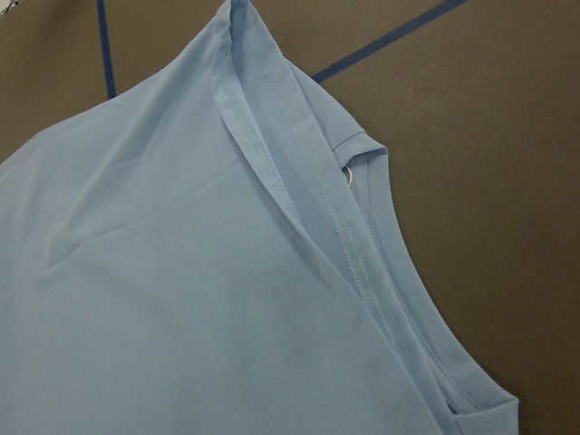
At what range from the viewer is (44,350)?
13.07 inches

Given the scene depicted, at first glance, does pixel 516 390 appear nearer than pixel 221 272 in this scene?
Yes

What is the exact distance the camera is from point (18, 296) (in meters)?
0.365

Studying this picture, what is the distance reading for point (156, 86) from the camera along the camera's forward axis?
38.3 centimetres

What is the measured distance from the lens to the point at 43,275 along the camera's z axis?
36.3 cm

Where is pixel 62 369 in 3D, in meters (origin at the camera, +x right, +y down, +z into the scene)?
(-0.173, 0.117, 0.318)

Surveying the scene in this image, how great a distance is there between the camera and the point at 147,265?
1.064 feet

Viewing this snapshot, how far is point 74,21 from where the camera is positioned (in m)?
0.512

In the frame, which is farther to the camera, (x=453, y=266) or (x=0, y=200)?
(x=0, y=200)

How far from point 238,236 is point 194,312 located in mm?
61

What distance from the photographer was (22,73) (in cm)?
51.5

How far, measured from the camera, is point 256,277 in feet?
0.929

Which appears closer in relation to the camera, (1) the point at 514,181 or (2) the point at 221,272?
(1) the point at 514,181

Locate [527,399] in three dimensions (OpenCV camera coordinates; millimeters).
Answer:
(116, 90, 204)

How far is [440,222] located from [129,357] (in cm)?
23.2

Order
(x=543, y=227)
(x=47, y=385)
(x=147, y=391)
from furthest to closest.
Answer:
(x=47, y=385) > (x=147, y=391) > (x=543, y=227)

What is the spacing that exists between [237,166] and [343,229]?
0.104 metres

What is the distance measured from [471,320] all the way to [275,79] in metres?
0.231

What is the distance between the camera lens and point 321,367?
0.804ft

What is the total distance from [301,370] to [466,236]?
0.124 m

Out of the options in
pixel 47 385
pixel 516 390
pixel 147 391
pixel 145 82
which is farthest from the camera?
pixel 145 82

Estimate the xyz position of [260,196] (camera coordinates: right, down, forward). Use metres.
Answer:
(-0.022, -0.015, 0.305)

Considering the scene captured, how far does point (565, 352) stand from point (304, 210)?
0.541 ft
